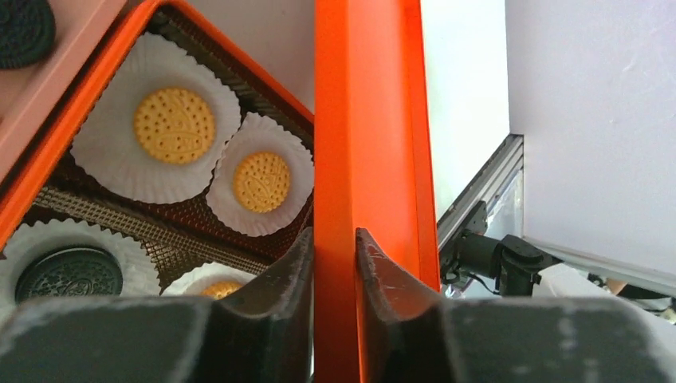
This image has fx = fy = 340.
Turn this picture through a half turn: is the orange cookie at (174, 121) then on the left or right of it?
right
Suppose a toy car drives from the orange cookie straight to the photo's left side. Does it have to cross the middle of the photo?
no
